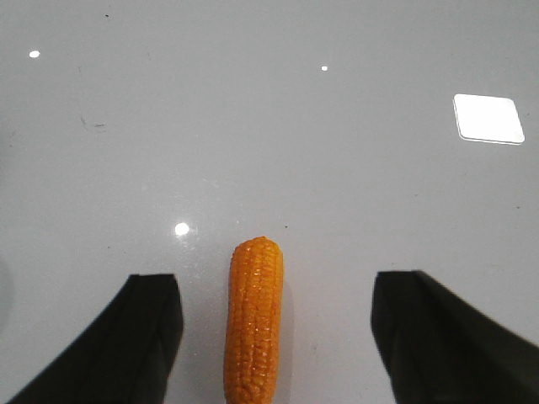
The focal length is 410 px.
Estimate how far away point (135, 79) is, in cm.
51.4
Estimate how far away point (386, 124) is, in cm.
47.5
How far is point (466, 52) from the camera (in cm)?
55.6
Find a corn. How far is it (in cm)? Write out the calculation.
Pixel: (255, 294)
Edges: (228, 319), (279, 322)
Size in the image = sqrt((279 - 228)**2 + (322 - 319)**2) = 51 px
Physical size ~ 3.8 cm
Distance = focal length * physical size / size in the image = 410 * 3.8 / 51 = 30.5 cm
